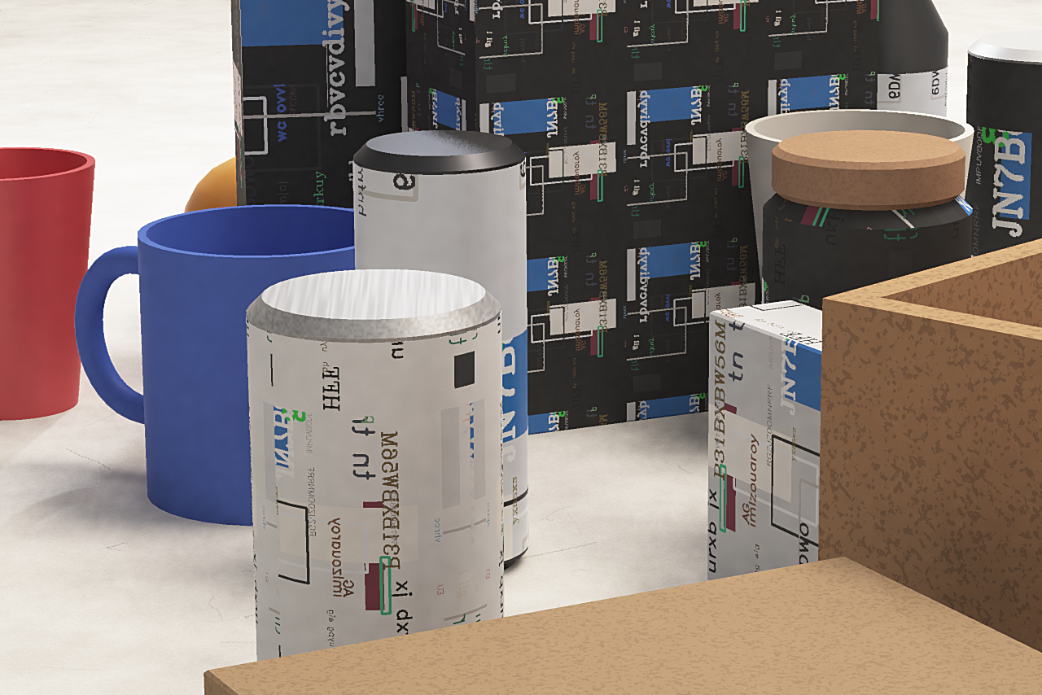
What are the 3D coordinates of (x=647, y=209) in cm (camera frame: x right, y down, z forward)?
(4.6, -5.0, 110.3)

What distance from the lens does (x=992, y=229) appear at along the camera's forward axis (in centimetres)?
121.1

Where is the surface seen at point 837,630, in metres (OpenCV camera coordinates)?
(0.074, 0.066, 0.711)

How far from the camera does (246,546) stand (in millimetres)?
977

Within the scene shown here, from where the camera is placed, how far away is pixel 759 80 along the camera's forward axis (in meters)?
1.111

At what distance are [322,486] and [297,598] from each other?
0.106 feet

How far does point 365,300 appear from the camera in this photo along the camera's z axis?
777mm

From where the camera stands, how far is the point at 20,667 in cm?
86.8

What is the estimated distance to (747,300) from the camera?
1.129 m

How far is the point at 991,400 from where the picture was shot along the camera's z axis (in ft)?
2.471

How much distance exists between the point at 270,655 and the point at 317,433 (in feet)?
0.218

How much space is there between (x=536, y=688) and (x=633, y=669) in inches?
1.00

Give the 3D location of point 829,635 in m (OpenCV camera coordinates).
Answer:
(0.072, 0.067, 0.708)

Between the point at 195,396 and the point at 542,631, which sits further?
the point at 195,396

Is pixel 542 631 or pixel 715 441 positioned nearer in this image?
pixel 542 631

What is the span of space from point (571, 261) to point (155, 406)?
6.76 inches

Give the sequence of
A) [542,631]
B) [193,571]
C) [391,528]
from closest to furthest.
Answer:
1. [542,631]
2. [391,528]
3. [193,571]

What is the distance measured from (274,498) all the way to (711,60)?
1.241 feet

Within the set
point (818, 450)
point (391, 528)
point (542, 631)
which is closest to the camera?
point (542, 631)

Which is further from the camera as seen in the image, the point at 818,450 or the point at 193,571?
the point at 193,571

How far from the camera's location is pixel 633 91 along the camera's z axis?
1090 millimetres

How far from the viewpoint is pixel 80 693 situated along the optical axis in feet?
2.780

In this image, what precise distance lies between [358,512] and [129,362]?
0.464 m
